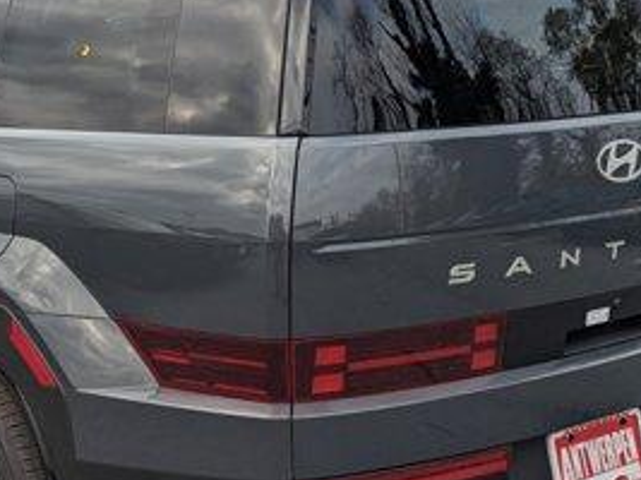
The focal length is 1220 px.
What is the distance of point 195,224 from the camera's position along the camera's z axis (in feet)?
7.67

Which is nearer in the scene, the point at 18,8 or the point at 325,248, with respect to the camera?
the point at 325,248

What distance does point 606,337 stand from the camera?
2769 mm

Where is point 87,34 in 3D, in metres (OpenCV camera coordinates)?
(-0.52, -0.46, 2.68)

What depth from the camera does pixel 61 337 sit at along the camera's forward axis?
2484 mm

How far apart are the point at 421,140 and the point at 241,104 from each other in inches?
13.9

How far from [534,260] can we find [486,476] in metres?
0.44

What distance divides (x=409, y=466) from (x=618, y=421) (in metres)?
0.62

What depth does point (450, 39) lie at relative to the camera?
2.55 meters

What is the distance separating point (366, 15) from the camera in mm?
2441

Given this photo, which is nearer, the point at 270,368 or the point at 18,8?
the point at 270,368

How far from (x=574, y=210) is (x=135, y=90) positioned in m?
0.95

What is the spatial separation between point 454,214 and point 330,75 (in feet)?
1.18

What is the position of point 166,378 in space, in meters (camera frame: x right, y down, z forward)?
(-0.30, 0.27, 2.40)

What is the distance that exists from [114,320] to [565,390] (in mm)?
949

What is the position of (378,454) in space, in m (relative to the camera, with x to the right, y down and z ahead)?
(0.11, 0.41, 2.36)

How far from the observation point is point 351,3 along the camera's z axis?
2.42 m

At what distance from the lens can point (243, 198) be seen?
2.30 meters

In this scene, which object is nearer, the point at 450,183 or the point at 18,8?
the point at 450,183

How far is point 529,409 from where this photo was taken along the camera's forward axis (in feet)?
8.41

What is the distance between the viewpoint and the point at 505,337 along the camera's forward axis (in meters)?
2.53
